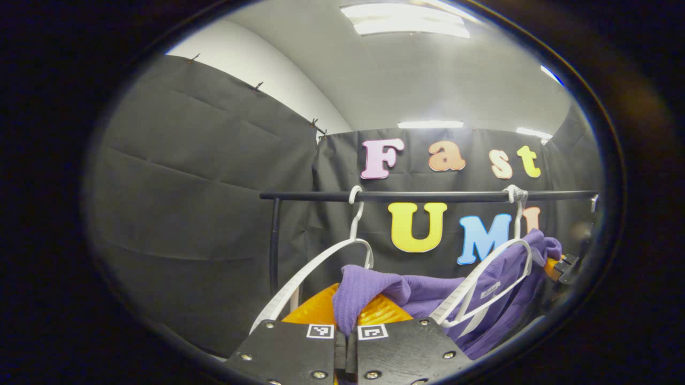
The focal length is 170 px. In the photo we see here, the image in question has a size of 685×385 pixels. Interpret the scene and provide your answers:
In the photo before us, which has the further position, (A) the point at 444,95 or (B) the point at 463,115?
(B) the point at 463,115

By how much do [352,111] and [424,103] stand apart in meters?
1.168

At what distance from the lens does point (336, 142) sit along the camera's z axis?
4.067 ft

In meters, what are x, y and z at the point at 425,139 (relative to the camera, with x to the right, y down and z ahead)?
(0.558, -0.427, 1.013)

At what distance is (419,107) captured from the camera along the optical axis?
2140 mm

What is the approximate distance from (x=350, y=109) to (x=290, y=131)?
1.815 metres

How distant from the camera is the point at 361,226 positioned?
96.0cm

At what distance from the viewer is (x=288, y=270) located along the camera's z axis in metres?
0.832

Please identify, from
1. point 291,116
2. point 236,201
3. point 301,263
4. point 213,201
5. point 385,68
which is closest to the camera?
point 213,201

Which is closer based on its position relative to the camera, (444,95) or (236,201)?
(236,201)

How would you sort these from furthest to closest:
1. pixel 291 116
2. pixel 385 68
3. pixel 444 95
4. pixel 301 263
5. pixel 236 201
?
pixel 444 95 → pixel 385 68 → pixel 291 116 → pixel 301 263 → pixel 236 201

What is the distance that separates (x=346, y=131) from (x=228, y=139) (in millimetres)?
2299

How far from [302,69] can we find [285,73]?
0.459 metres

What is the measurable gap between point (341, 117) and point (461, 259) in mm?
2670

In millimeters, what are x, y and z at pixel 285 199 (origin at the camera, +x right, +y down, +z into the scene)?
(-114, 11, 325)

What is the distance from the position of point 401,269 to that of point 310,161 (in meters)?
0.988

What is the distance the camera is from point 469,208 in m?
0.771

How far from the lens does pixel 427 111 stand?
7.247ft

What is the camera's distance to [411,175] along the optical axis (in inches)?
38.38

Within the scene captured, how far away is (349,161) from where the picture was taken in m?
1.151

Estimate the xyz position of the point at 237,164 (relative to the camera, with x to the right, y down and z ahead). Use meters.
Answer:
(-0.510, -0.166, 0.705)

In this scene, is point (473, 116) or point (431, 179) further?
point (473, 116)

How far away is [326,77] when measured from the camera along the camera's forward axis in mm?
1680
